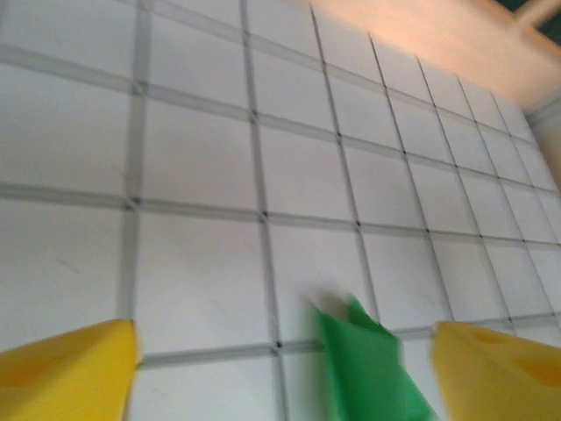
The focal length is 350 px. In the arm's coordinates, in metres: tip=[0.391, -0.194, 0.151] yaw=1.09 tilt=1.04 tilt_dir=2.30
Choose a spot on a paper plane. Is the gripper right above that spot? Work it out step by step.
Paper plane: pixel (368, 368)
Going straight down, the gripper lands at: (157, 366)
Error right in the picture ≈ 0.142 m
Error up in the picture ≈ 0.002 m
Picture right, in the arm's axes = (cos(yaw), sin(yaw)) = (cos(1.09), sin(1.09)) = (0.462, 0.887)
Picture up, in the arm's axes = (-sin(yaw), cos(yaw)) = (-0.887, 0.462)
Move = error right × picture right + error up × picture up = 0.142 × (0.462, 0.887) + 0.002 × (-0.887, 0.462) = (0.064, 0.127) m
New position = tip + move = (0.391, -0.194) + (0.064, 0.127) = (0.455, -0.067) m
Distance to move = √(0.064² + 0.127²) = 0.142 m
Lined up (within 0.02 m)? 0.142 ≥ 0.02, so no
